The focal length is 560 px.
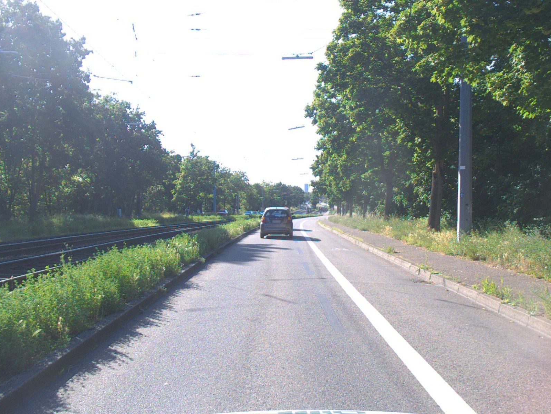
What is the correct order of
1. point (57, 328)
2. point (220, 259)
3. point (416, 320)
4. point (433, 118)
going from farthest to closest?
point (433, 118)
point (220, 259)
point (416, 320)
point (57, 328)

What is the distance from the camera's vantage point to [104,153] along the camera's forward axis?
5391 cm

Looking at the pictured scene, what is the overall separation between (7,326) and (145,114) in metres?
60.1

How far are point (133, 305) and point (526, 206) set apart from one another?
2582 cm

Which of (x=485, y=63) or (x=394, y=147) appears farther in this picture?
(x=394, y=147)

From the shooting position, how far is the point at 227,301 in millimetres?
9061

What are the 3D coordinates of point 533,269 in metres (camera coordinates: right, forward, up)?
(5.60, 11.90, -1.28)

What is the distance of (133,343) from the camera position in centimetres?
625

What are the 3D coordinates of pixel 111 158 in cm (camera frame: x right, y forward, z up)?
(-1593, 5466, 453)

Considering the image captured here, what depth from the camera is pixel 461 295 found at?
33.7 feet

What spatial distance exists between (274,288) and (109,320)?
4.19 m

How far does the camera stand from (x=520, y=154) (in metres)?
29.8

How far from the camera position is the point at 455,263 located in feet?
46.5

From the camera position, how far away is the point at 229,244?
2206cm

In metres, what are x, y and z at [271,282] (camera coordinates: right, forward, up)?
(-0.09, 11.39, -1.46)

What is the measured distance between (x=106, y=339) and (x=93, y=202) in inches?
2503

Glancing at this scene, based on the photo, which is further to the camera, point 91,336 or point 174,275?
point 174,275

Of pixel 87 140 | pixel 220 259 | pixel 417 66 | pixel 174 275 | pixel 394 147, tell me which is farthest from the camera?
pixel 87 140

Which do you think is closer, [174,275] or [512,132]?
[174,275]

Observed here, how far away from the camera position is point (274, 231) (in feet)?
90.0

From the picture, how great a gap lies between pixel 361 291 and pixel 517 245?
595 centimetres

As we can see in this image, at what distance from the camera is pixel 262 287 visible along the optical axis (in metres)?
10.5

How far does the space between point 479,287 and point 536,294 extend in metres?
2.24
